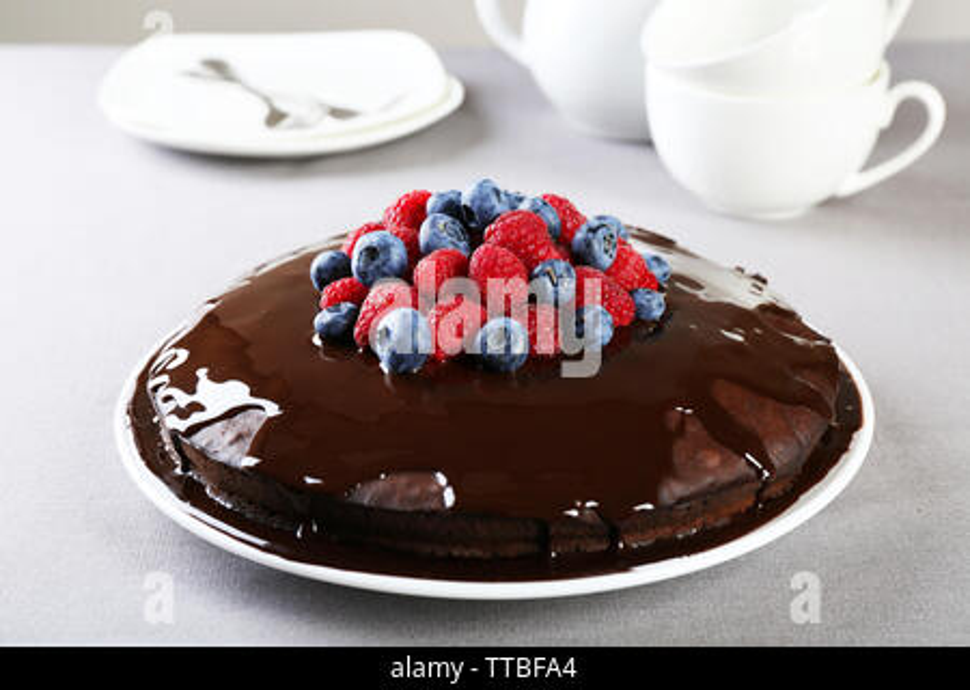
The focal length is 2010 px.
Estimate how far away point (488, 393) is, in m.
0.56
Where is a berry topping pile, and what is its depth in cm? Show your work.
Pixel: (483, 279)
Edges: (315, 287), (669, 274)
Apparent size = √((669 − 315)² + (287 − 274)²) = 354 px
Physical size ≈ 10.3 cm
Depth = focal length × physical size / apparent size = 2010 × 10.3 / 354 = 58.5 cm
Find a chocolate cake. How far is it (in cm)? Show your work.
Pixel: (494, 430)
Edges: (145, 430), (837, 410)
Apparent size = √((837 − 145)² + (430 − 410)²) = 692 px
Physical size ≈ 19.1 cm
Depth = focal length × physical size / apparent size = 2010 × 19.1 / 692 = 55.5 cm
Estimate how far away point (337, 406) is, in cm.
55.8
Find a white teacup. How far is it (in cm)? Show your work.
Pixel: (781, 141)
Edges: (656, 145), (938, 134)
Apparent size = √((938 − 656)² + (145 − 134)²) = 282 px
Physical size ≈ 11.0 cm
Depth = focal length × physical size / apparent size = 2010 × 11.0 / 282 = 78.4 cm
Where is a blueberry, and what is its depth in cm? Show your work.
Pixel: (402, 341)
Edges: (397, 371), (408, 307)
Apparent size = √((408 − 397)² + (371 − 307)²) = 65 px
Physical size ≈ 1.8 cm
Depth = focal length × physical size / apparent size = 2010 × 1.8 / 65 = 55.7 cm
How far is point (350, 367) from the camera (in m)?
0.57
